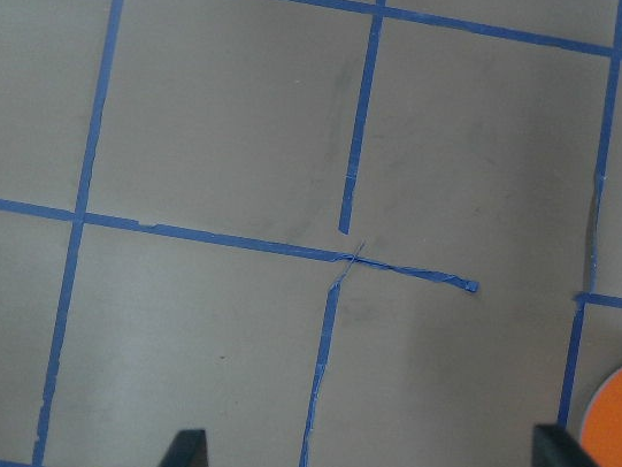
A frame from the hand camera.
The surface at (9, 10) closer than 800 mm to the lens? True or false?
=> True
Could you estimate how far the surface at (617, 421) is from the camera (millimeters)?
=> 497 mm
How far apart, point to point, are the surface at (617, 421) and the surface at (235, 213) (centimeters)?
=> 41.7 cm
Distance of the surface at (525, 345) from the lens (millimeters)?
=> 513 mm
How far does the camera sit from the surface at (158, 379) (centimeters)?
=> 50.9 cm
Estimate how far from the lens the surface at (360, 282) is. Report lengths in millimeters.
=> 513 mm
